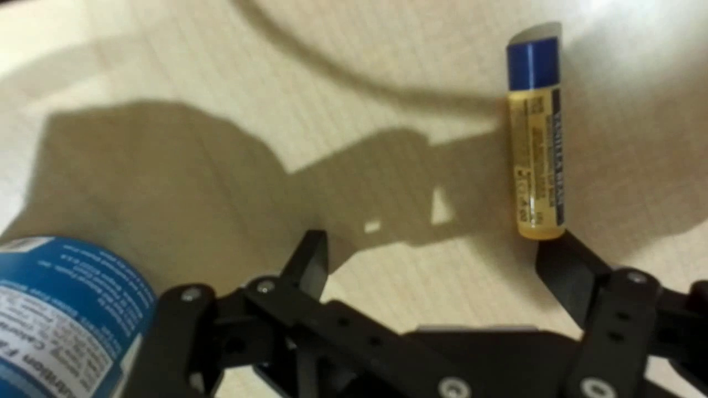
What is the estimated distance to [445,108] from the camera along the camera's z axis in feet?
0.462

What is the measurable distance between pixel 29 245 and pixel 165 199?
43mm

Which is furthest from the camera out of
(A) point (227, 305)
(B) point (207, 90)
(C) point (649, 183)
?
(C) point (649, 183)

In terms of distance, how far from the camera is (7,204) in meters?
0.140

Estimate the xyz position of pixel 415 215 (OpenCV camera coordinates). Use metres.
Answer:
(0.022, 0.006, 0.151)

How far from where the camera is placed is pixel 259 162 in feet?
0.465

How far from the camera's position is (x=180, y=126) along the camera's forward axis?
136 millimetres

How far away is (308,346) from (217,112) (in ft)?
0.273

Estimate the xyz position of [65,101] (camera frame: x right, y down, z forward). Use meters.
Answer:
(-0.094, -0.032, 0.131)

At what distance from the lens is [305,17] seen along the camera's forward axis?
0.129m

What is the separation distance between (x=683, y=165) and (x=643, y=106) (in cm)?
3.0

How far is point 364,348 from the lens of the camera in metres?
0.082

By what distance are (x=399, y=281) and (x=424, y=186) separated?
0.039m

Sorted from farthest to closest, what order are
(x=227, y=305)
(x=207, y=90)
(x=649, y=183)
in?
(x=649, y=183) > (x=207, y=90) > (x=227, y=305)

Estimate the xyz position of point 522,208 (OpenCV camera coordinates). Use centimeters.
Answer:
(6.0, 0.3, 14.5)

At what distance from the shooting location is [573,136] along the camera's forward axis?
0.481ft

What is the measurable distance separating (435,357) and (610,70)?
12.3 cm

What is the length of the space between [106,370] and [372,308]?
9.0cm

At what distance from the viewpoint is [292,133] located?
0.458 ft

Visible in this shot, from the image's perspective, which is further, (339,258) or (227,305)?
(339,258)

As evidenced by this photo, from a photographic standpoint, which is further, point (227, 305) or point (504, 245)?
point (504, 245)

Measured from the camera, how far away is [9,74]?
0.128 metres
